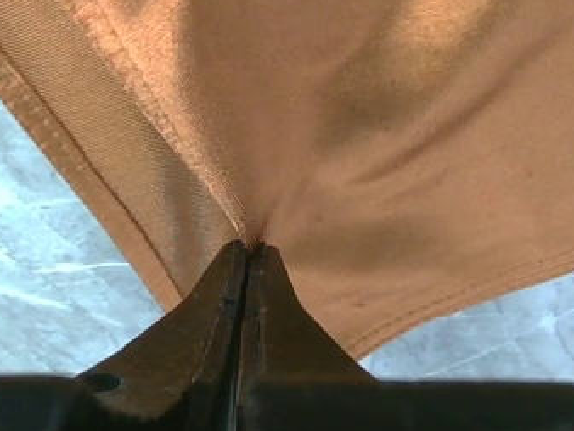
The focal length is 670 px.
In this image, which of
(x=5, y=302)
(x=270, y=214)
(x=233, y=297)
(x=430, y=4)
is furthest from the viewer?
(x=5, y=302)

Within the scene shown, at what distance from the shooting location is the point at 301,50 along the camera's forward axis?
5.43 inches

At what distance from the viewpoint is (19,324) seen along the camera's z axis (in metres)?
0.191

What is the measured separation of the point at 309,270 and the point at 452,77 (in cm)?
6.2

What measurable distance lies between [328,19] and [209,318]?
0.068 metres

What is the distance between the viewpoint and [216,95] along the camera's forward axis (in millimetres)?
140

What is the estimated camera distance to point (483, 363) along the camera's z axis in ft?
0.686

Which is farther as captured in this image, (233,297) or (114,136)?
(114,136)

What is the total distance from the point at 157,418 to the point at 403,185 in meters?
0.123

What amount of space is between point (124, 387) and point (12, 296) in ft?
0.408

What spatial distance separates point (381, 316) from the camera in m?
0.186

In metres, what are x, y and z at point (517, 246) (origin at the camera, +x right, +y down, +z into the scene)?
(0.060, 0.008, 0.175)

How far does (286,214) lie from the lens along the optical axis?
161 mm

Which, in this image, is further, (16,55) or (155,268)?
(155,268)

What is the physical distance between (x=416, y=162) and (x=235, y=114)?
4.4cm

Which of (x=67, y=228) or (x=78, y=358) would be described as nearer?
(x=67, y=228)

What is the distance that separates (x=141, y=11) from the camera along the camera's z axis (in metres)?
0.128

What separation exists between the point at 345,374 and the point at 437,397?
4.6 centimetres

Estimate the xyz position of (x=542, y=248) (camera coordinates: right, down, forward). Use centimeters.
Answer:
(6.6, 0.8, 17.5)

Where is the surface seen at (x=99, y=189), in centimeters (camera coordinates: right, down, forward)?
(-4.5, -0.6, 15.9)

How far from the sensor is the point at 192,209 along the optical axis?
0.164 metres

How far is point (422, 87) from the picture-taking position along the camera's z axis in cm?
14.2

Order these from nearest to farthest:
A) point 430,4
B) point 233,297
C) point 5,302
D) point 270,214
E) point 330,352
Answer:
point 330,352 → point 233,297 → point 430,4 → point 270,214 → point 5,302
